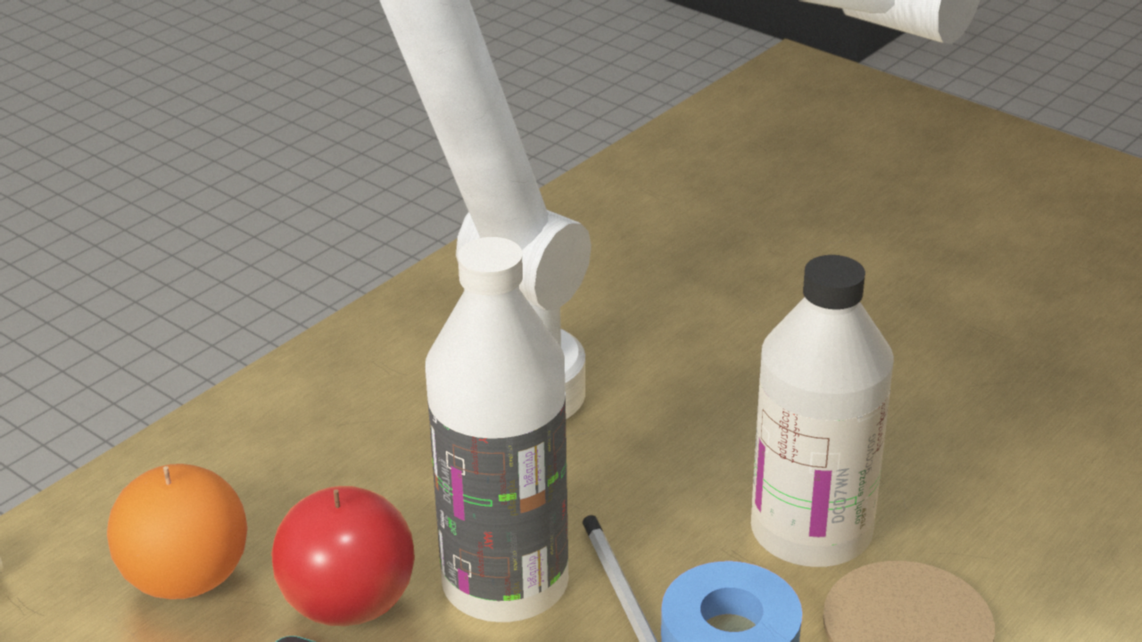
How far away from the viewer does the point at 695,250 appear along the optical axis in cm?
119.1

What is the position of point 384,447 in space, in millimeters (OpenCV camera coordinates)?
(-109, 74, 1021)

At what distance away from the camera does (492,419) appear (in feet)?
2.71

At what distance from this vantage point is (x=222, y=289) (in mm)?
2318

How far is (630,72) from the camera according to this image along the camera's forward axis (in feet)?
9.24

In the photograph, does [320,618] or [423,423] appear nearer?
[320,618]

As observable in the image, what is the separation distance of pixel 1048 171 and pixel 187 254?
1.42 metres

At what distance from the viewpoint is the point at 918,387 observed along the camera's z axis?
3.484 ft

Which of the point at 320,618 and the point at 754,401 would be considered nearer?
the point at 320,618

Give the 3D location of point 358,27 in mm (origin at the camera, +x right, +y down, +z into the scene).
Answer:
(-362, -500, 2965)

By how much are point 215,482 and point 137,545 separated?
5.1cm

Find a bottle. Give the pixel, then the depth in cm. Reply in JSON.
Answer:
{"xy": [499, 443], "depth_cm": 83.5}

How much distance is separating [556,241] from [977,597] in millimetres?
296

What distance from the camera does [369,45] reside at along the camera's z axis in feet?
9.53

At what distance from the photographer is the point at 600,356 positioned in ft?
3.58

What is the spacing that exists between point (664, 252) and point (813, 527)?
12.52 inches

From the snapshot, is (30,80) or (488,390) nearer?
(488,390)

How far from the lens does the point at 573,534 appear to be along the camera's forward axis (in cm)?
95.8
